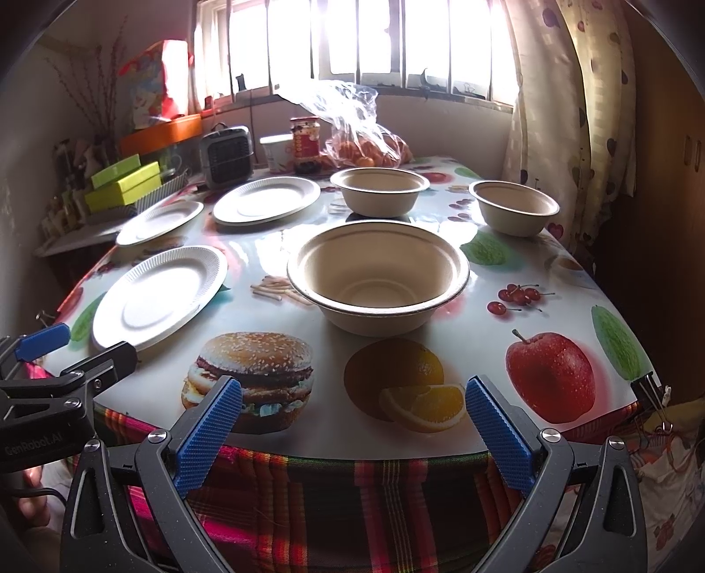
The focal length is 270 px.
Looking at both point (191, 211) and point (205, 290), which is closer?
point (205, 290)

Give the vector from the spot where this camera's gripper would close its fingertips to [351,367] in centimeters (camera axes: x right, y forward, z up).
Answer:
(-0.1, 4.6, -0.8)

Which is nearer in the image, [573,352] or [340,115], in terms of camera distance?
[573,352]

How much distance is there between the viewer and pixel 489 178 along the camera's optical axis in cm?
74.5

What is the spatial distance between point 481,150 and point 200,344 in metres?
0.892

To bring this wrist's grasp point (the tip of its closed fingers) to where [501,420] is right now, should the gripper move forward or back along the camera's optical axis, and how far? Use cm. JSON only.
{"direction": "back", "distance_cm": 5.3}

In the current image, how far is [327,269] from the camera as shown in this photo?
0.743 ft

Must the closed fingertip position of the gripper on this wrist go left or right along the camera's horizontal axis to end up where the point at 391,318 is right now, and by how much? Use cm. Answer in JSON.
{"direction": "right", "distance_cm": 2.2}

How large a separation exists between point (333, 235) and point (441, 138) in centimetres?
69.7

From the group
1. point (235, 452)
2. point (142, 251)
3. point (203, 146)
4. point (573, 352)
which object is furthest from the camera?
point (203, 146)

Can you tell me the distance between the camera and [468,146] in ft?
2.274

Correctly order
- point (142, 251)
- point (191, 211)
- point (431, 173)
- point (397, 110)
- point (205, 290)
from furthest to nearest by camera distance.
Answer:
1. point (397, 110)
2. point (431, 173)
3. point (191, 211)
4. point (142, 251)
5. point (205, 290)

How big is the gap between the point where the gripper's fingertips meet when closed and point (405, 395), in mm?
48

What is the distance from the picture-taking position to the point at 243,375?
0.170m

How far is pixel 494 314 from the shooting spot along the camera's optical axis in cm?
20.8

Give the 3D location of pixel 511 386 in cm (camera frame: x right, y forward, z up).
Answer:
(10.9, 15.5, -5.8)

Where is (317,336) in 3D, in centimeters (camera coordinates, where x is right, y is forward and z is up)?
(-2.5, 19.7, -2.6)

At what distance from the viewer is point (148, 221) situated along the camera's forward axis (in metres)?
0.400

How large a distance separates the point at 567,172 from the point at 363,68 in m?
0.665

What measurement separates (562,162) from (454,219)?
39.3cm

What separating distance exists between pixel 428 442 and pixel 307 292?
0.113 metres

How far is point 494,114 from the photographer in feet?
2.027

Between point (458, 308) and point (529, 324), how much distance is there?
0.222ft

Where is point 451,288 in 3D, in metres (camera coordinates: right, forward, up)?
(0.065, 0.169, 0.008)

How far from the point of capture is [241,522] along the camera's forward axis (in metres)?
0.107

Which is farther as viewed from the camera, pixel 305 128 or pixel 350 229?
pixel 305 128

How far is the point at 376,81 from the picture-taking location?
64.4cm
